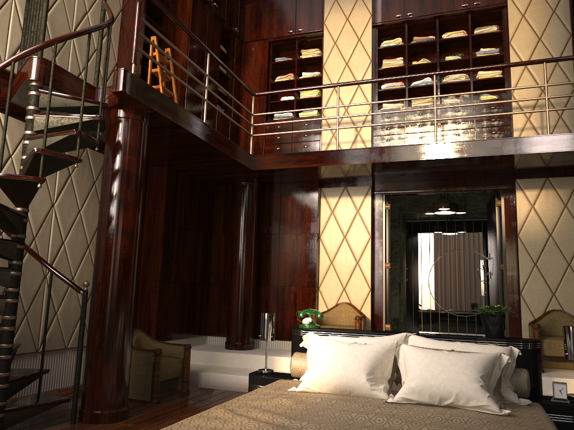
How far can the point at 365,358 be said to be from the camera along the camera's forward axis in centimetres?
253

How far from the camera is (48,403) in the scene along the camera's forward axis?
10.4ft

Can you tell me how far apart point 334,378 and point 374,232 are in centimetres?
333

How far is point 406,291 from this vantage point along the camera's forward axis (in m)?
7.20

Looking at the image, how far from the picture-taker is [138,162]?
12.0 feet

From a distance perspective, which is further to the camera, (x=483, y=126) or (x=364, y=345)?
(x=483, y=126)

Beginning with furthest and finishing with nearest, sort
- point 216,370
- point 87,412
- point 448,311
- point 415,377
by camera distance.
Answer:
point 448,311, point 216,370, point 87,412, point 415,377

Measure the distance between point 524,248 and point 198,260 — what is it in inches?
139

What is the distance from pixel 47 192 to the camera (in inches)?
159

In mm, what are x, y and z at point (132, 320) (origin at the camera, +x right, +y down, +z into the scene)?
(-1101, 750, 3530)

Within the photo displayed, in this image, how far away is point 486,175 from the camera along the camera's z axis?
17.3 feet

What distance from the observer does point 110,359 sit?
11.1ft

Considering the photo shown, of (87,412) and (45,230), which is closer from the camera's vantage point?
(87,412)

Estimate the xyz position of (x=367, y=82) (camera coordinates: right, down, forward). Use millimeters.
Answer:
(828, -1365, 5120)

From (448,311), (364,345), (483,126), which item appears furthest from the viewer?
(448,311)

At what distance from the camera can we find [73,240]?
4287mm

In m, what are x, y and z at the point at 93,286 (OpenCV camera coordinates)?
(-1.35, 0.51, 3.49)

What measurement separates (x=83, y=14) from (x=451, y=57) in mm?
3946

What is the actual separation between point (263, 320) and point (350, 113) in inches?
131

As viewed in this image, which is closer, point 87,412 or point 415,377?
point 415,377

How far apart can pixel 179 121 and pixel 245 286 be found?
7.19 feet

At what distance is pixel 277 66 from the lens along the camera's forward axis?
6.59m

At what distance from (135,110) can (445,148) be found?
2.83 m
